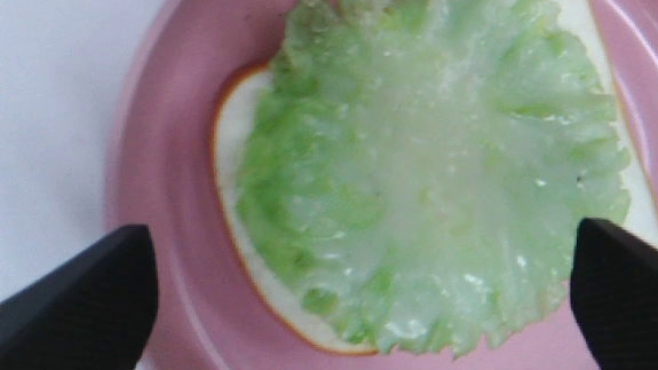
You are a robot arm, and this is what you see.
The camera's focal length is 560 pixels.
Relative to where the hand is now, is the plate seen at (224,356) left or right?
Left
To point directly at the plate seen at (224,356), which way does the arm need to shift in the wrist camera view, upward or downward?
Down
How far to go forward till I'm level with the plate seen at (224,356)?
3 centimeters
